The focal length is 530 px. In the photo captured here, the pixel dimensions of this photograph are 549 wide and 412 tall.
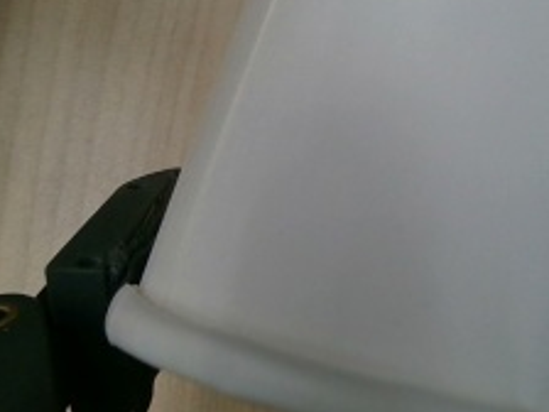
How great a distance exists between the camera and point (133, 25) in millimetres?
147

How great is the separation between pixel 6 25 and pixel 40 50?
1.1 centimetres

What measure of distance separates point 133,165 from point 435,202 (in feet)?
0.36

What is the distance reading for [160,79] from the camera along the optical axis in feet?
0.48

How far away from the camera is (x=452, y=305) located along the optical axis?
4.6 centimetres

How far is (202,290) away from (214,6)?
0.12 metres

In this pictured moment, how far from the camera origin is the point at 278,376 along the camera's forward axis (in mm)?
46

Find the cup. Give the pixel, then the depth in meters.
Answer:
(447, 150), 0.048 meters

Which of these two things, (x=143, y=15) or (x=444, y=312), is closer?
(x=444, y=312)

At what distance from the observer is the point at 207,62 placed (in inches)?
5.78

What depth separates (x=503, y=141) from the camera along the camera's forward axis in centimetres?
4.8

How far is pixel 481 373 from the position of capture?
45 mm

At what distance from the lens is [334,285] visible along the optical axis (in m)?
0.05

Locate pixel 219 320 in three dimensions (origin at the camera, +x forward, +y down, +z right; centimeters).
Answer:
(5.1, 1.1, -0.5)

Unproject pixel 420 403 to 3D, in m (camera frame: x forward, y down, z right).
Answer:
(0.045, 0.017, 0.012)

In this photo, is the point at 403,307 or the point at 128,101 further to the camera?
the point at 128,101

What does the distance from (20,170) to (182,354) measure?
11.3 cm
